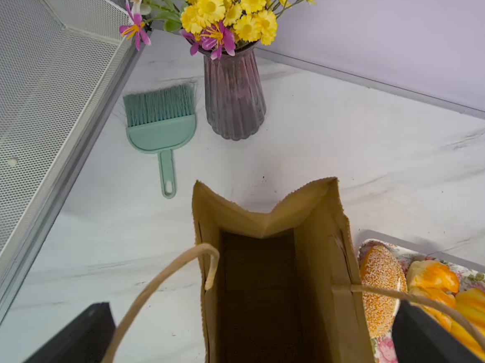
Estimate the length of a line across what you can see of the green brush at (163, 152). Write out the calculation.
Physical size ≈ 19.1 cm
Edge pixels: (158, 90), (167, 198)
Apparent size = √((167 − 158)² + (198 − 90)²) = 108 px
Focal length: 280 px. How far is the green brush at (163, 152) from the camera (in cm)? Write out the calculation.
Distance = focal length × physical size ÷ apparent size = 280 × 19.1 ÷ 108 = 49.5 cm
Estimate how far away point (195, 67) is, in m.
0.545
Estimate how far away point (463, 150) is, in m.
0.502
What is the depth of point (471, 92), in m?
0.509
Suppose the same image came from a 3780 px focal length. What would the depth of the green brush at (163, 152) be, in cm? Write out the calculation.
Distance = focal length × physical size ÷ apparent size = 3780 × 19.1 ÷ 108 = 668.5 cm
